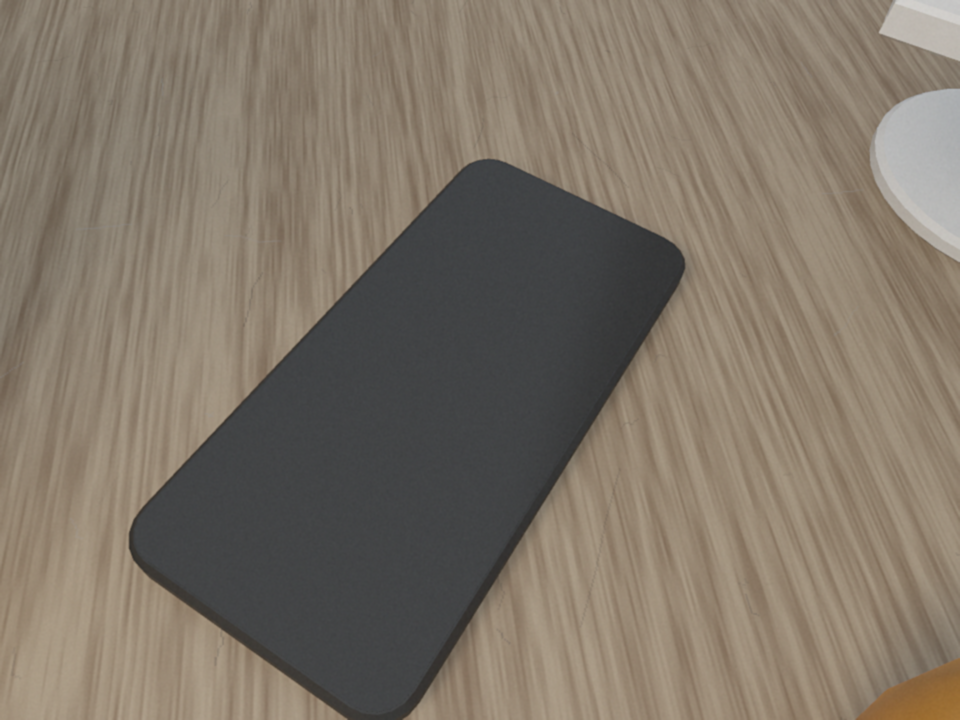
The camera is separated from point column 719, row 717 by 17.4 cm.
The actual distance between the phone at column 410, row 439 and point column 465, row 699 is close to 6.1 cm.
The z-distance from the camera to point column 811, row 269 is 25.0 cm.
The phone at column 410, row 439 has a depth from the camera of 19.8 cm.
